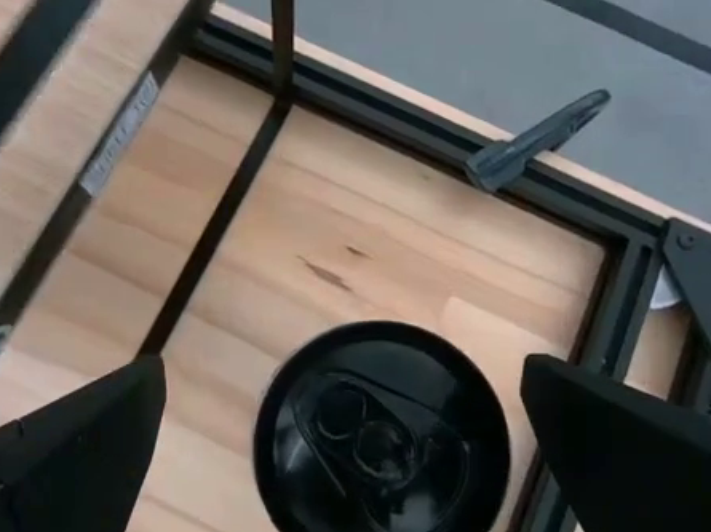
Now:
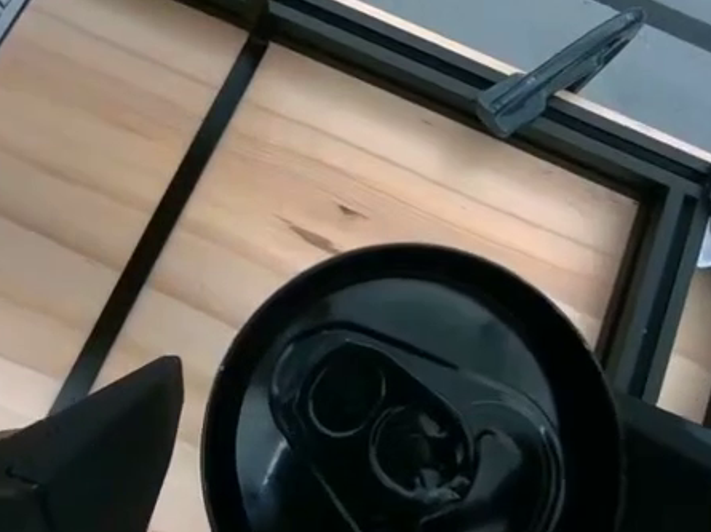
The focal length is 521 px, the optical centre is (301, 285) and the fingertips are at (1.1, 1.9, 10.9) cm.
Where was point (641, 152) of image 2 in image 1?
[606, 208]
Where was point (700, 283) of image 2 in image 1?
[654, 321]
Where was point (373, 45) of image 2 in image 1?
[379, 112]
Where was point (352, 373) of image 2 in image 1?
[346, 400]
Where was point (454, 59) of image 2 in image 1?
[447, 126]
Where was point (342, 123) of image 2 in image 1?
[353, 177]
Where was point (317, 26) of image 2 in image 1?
[332, 96]
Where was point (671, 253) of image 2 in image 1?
[628, 295]
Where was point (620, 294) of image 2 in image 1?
[585, 328]
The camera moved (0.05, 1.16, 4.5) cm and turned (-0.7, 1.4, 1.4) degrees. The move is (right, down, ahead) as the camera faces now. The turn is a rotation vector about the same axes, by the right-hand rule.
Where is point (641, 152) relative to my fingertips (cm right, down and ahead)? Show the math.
Same point in image 1: (606, 208)
Lens distortion: small
Without the rotation = (606, 208) rotated by (0.7, -1.4, -1.4) degrees = (588, 195)
Disparity in x = 588 - 641 = -53 px
Pixels from centre = 588 - 301 = 287 px
Depth = (focal length * move right - pixels from centre * move ahead) / disparity = (521 * 0.05 - 287 * 4.5) / (-53) = (26.05 - 1291.5) / (-53) = -1265.45 / (-53) = 23.9 cm
Right of the camera ≈ 15.8 cm
Down from the camera ≈ -6.2 cm
From the fingertips = (right, down, depth) - fingertips = (15.8, -6.2, 23.9) - (1.1, 1.9, 10.9) = (14.7, -8.1, 13.0) cm
Between the fingers? no
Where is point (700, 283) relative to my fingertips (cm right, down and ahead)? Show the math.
Same point in image 1: (654, 321)
Lens distortion: small
Without the rotation = (654, 321) rotated by (0.7, -1.4, -1.4) degrees = (636, 306)
Disparity in x = 636 - 700 = -64 px
Pixels from centre = 636 - 301 = 335 px
Depth = (focal length * move right - pixels from centre * move ahead) / disparity = (521 * 0.05 - 335 * 4.5) / (-64) = (26.05 - 1507.5) / (-64) = -1481.45 / (-64) = 23.1 cm
Right of the camera ≈ 18.0 cm
Down from the camera ≈ -0.1 cm
From the fingertips = (right, down, depth) - fingertips = (18.0, -0.1, 23.1) - (1.1, 1.9, 10.9) = (16.9, -2.0, 12.2) cm
Between the fingers? no
